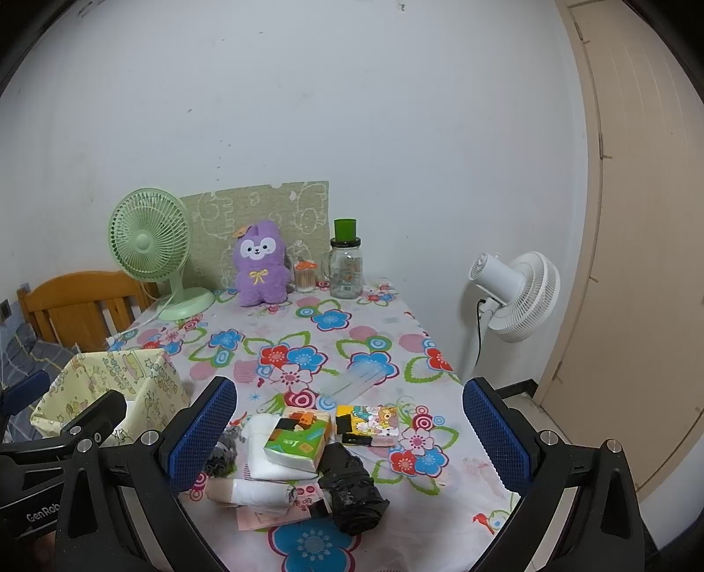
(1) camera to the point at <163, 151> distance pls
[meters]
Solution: 0.542 m
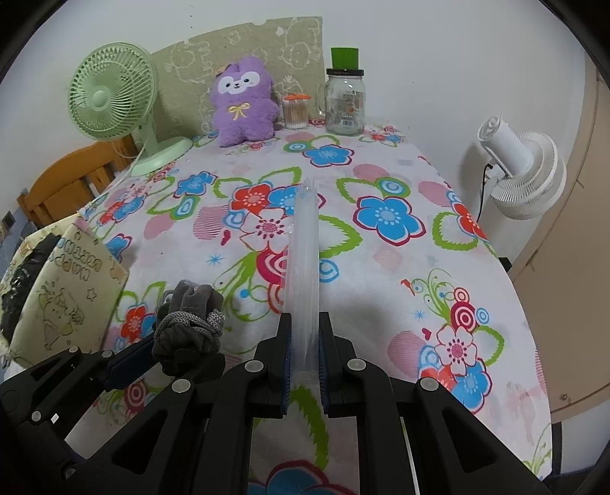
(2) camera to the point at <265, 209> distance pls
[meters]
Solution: 0.267 m
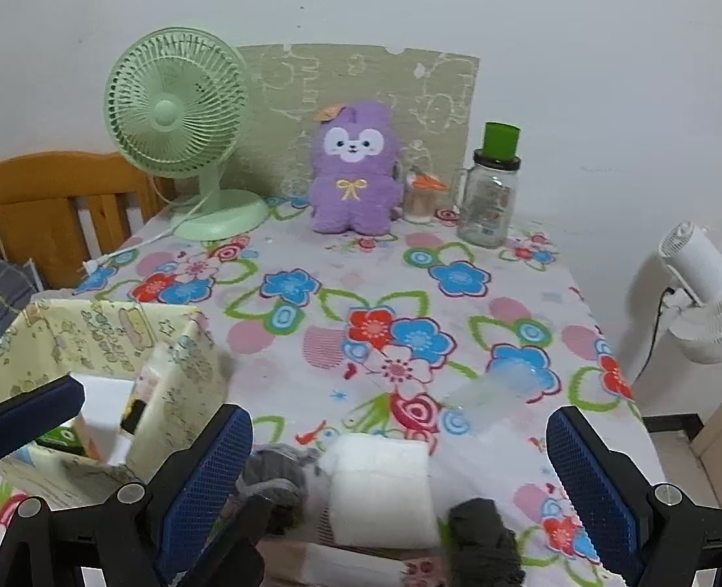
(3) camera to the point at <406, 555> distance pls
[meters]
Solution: 0.231 m
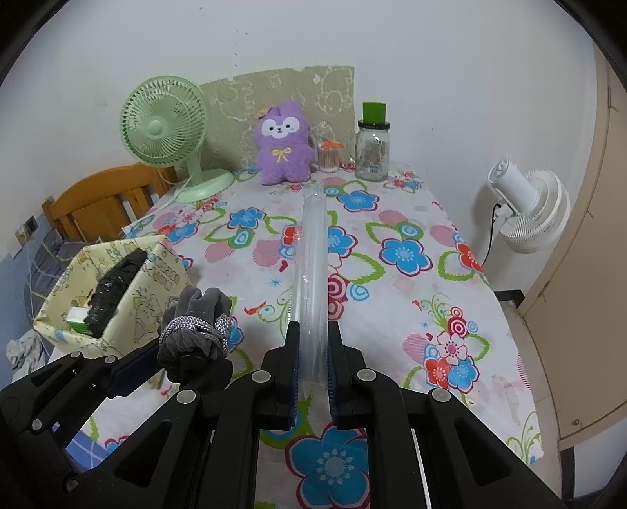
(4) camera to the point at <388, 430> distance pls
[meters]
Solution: 0.053 m
